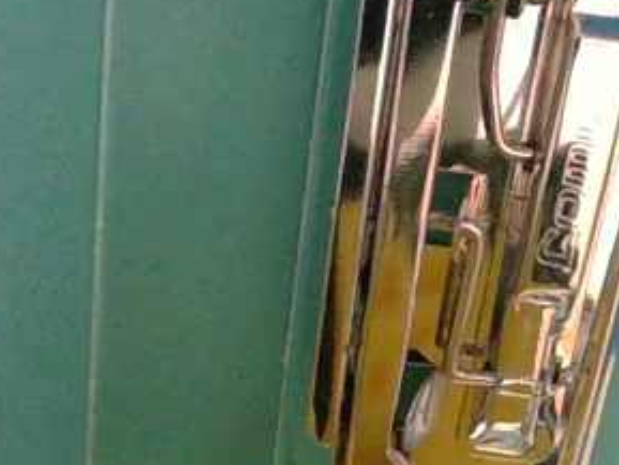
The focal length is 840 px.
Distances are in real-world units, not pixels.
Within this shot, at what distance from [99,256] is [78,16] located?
23 millimetres

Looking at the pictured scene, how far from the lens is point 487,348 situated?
0.084 metres

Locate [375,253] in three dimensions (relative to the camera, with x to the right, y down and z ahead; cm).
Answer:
(0.6, 0.2, 8.0)

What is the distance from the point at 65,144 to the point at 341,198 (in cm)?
2.6

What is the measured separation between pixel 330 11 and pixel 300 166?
1.5cm

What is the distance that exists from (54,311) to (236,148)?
24 mm

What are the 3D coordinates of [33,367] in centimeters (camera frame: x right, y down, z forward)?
(-2.7, 1.3, 8.5)

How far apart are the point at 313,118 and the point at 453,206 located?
1.5 cm

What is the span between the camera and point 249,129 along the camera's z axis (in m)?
0.079

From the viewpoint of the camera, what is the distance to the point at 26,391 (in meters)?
0.086

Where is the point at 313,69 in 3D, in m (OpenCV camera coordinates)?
(0.000, -0.015, 0.078)

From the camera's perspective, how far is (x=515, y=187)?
0.078 m

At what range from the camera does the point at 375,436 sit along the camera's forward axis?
86mm

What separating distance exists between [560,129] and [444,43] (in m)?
0.014

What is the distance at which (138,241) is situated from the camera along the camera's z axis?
0.082 meters

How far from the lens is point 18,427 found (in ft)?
0.287

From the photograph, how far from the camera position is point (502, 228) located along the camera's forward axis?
0.261 ft

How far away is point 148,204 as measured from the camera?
81 mm
